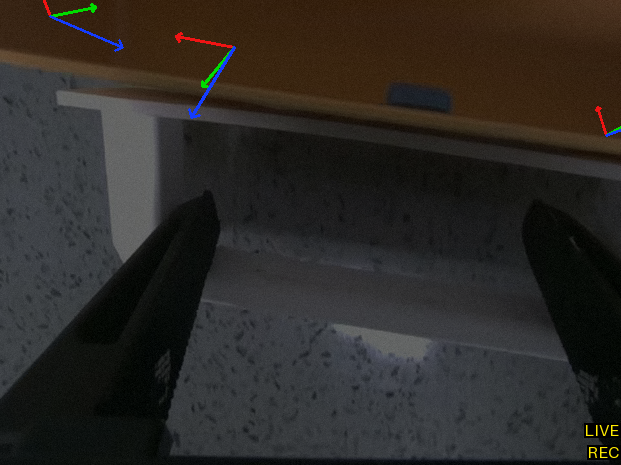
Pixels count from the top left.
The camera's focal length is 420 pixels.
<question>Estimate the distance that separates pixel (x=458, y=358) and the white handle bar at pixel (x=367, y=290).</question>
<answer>2.4 in</answer>
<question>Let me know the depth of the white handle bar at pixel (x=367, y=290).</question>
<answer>4.6 in</answer>
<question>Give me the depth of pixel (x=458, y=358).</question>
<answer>6.0 in</answer>
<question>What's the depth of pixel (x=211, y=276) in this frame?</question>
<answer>4.9 in</answer>
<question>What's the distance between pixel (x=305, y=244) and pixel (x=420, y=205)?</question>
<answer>1.7 in</answer>
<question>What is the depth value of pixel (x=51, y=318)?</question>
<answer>7.0 in</answer>
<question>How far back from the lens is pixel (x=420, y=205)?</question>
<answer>5.5 in</answer>
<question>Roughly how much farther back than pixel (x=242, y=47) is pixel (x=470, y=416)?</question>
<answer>1.4 in</answer>
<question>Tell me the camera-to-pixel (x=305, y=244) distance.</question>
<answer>6.0 in</answer>
